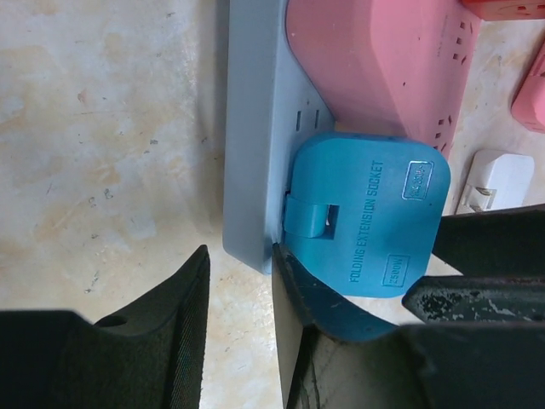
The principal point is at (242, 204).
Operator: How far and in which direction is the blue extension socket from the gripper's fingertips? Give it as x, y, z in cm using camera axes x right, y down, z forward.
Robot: (4.7, -2.8, -1.4)
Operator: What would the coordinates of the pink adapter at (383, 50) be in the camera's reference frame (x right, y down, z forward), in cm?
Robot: (4.4, -4.9, 11.6)
